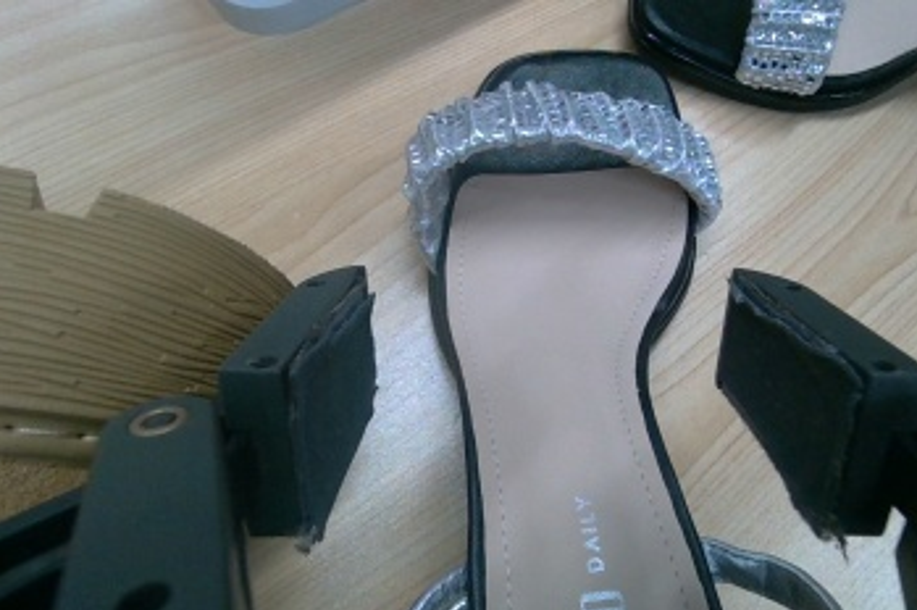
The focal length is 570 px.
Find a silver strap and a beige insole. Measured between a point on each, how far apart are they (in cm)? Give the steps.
Silver strap: at (792, 27), depth ≈ 20.1 cm
Beige insole: at (563, 243), depth ≈ 17.8 cm
Offset in the image plane ≈ 11.6 cm
Depth offset = 20.1 - 17.8 = 2.3 cm
Total distance = √(offset in the image plane² + depth offset²) = √(11.6² + 2.3²) = 11.8 cm
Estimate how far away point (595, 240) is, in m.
0.180
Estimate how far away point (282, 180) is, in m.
0.196
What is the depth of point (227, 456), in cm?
6.6
